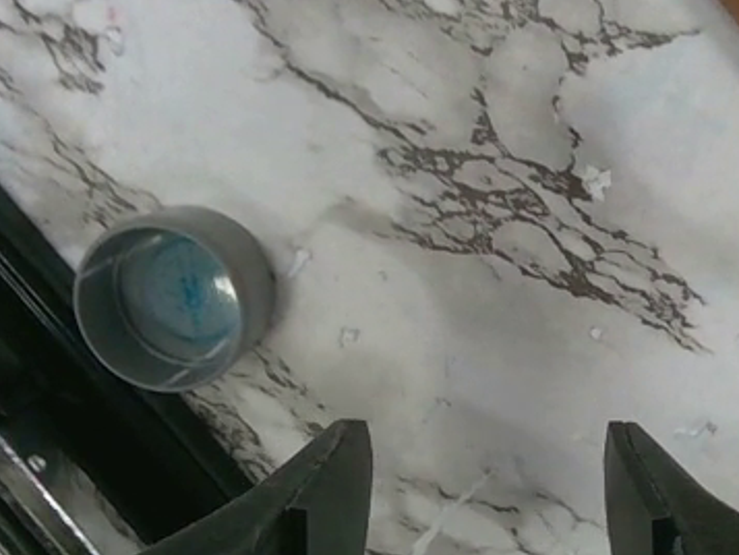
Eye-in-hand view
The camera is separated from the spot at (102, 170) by 183 millimeters.
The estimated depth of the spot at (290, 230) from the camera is 178 millimeters.
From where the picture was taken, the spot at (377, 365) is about 180 millimeters away.
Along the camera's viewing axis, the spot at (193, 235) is 165 millimeters out.
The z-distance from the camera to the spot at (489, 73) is 163 millimeters.
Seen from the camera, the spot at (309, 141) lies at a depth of 173 millimeters.
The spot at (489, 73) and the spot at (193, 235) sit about 60 millimeters from each other.
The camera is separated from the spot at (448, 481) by 183 millimeters.
